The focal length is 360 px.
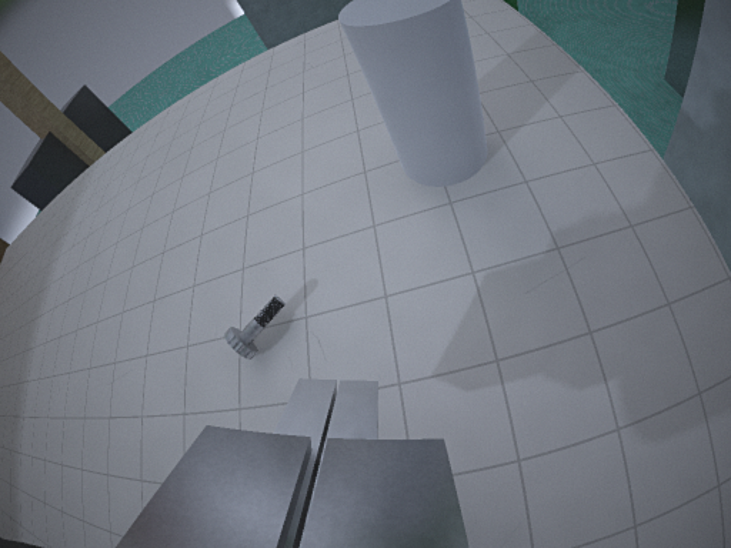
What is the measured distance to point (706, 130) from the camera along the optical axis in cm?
32.1

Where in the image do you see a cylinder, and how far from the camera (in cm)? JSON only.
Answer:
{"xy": [421, 83], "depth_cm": 9.8}

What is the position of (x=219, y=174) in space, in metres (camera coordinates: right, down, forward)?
(-0.090, -0.061, 0.204)

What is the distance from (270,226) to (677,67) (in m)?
1.755

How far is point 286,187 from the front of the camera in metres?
0.174

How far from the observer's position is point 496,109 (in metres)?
0.152

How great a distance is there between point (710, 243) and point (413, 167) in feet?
0.403

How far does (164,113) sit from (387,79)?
316mm

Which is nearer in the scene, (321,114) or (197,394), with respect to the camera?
(197,394)

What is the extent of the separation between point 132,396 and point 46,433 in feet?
0.394

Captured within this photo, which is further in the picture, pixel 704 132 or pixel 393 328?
pixel 704 132

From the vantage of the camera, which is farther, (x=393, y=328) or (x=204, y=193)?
(x=204, y=193)

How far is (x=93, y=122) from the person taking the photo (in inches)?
51.50

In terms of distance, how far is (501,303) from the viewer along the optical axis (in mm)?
112

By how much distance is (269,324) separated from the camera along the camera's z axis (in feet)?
0.459

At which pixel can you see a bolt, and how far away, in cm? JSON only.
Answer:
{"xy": [253, 328], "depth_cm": 13.0}

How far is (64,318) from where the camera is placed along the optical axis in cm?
21.1

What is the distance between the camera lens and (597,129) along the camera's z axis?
0.419 feet

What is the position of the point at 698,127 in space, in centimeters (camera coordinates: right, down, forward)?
(48.9, -21.5, 33.5)
